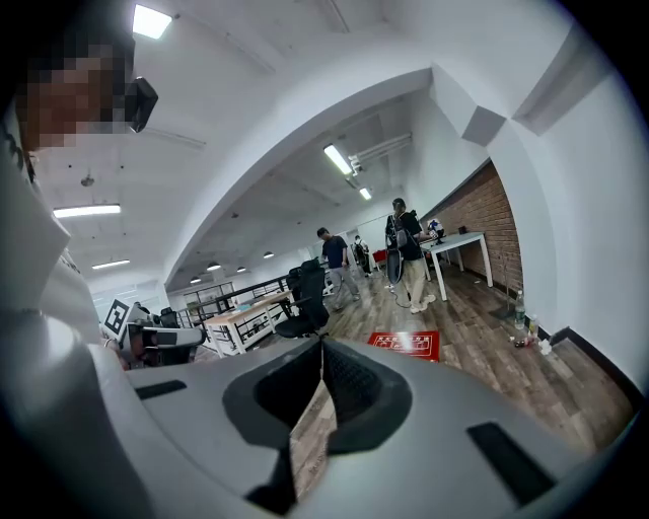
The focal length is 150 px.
In camera coordinates, the surface at column 274, row 164 has a depth of 4.6 ft.
As for the surface at column 353, row 228 and the surface at column 315, row 280, the farther away is the surface at column 353, row 228.
Going straight from the surface at column 430, row 276 to the surface at column 398, row 325 covers 6.4 ft.
Of the surface at column 398, row 325 and the surface at column 360, row 298, the one with the larger depth is the surface at column 360, row 298.
From the surface at column 360, row 298 to the surface at column 274, row 164 it is 9.8 ft.
Between the surface at column 440, row 305 and the surface at column 430, row 276, the one more in the foreground is the surface at column 440, row 305.
